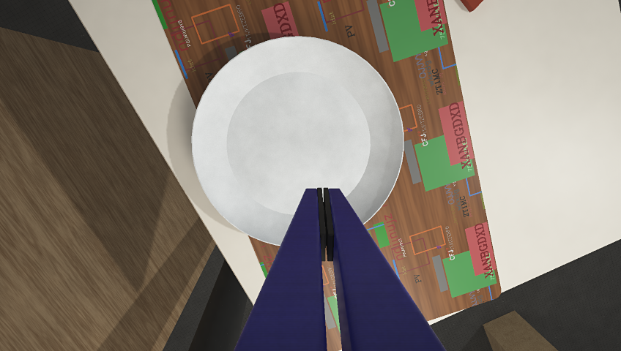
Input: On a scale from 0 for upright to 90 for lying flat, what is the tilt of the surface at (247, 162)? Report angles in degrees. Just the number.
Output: 90
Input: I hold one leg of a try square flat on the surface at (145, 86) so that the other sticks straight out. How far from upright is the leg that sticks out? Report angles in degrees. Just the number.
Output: 0
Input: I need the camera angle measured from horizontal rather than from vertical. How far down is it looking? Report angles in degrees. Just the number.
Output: 76
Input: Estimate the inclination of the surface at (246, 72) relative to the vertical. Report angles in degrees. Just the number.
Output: 58
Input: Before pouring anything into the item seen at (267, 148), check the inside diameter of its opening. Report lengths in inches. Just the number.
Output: 9.5
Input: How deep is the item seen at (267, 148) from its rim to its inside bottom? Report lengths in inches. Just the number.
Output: 0.9
